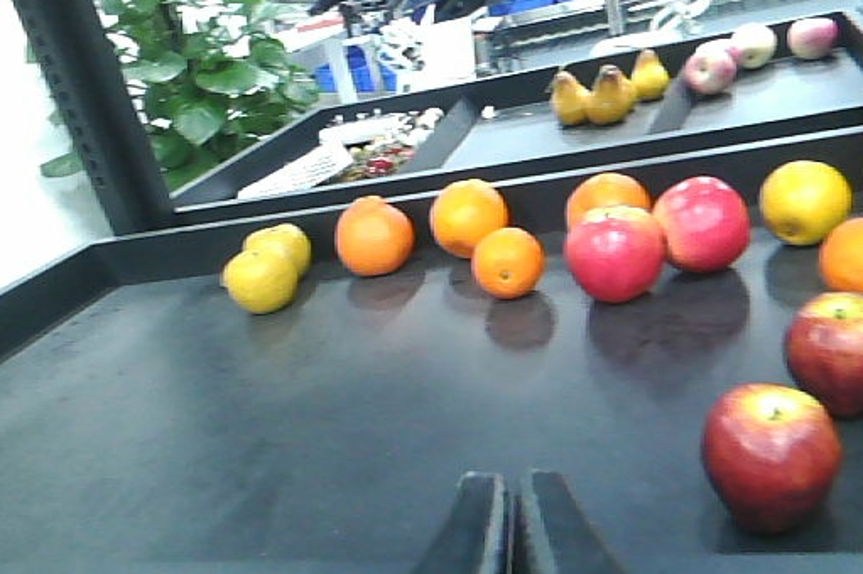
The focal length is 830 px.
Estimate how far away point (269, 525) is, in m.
0.603
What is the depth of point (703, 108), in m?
1.453
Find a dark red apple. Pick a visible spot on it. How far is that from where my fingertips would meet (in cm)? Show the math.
Where the fingertips would meet: pixel (505, 535), depth ≈ 12.0 cm
Dark red apple: pixel (769, 446), depth ≈ 44.8 cm
Forward = object depth − fingertip depth = 44.8 − 12.0 = 32.8 cm
Right of the fingertips ≈ 14.1 cm
Down from the fingertips ≈ 3.4 cm
Total distance = √(forward² + right² + down²) = √(32.8² + 14.1² + 3.4²) = 35.9 cm
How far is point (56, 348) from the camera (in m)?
1.045
